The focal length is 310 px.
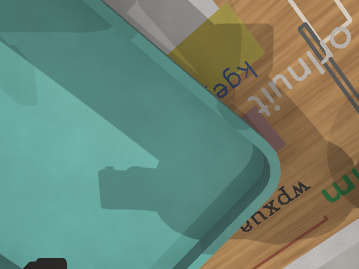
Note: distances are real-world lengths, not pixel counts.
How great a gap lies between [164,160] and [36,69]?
0.289ft

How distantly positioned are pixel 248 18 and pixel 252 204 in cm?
10.1

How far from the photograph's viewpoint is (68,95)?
178 millimetres

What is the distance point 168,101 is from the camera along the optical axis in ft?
0.58

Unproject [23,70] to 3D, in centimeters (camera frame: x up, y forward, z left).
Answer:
(3.6, 17.6, 8.7)

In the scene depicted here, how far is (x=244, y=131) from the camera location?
16.3 centimetres

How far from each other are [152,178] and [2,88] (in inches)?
3.93

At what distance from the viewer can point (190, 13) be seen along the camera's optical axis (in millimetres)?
168

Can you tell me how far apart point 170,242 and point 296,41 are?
0.462 feet

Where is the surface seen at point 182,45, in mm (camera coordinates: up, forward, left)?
(49, 172, -2)

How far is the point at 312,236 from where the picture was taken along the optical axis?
197 mm

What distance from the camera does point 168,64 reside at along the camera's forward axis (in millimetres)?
157

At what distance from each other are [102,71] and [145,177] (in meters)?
0.07

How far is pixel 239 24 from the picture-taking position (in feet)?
0.55

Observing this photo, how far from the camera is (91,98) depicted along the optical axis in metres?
0.18

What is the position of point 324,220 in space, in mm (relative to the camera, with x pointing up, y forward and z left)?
(-54, 194, -90)

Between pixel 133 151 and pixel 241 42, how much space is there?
0.09 metres

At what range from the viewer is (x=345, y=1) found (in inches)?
6.42
